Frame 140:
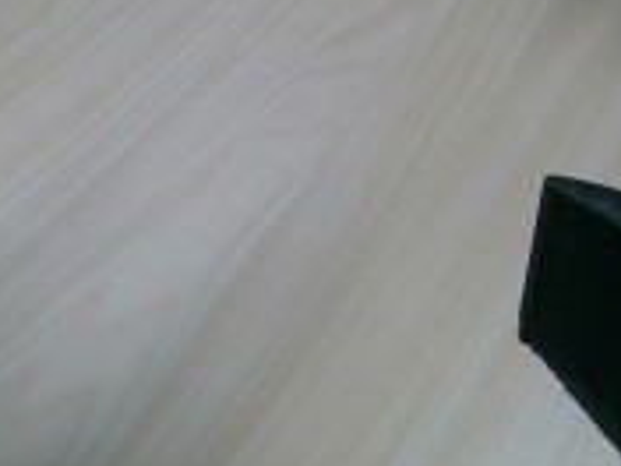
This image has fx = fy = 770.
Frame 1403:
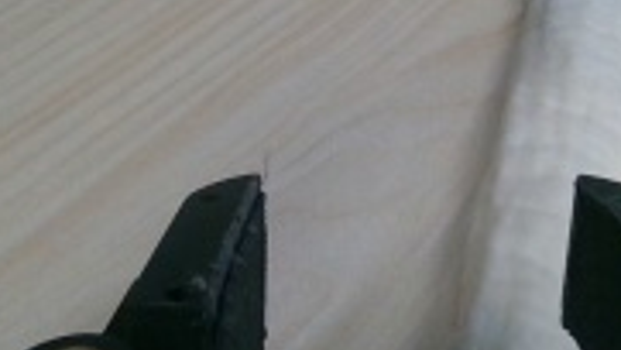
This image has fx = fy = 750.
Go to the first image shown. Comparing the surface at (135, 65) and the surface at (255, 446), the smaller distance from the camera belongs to the surface at (255, 446).
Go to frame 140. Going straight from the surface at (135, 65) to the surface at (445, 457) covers 191 millimeters.
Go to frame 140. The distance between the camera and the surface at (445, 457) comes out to 264 millimeters.
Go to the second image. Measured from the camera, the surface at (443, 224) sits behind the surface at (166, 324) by 100 millimeters.
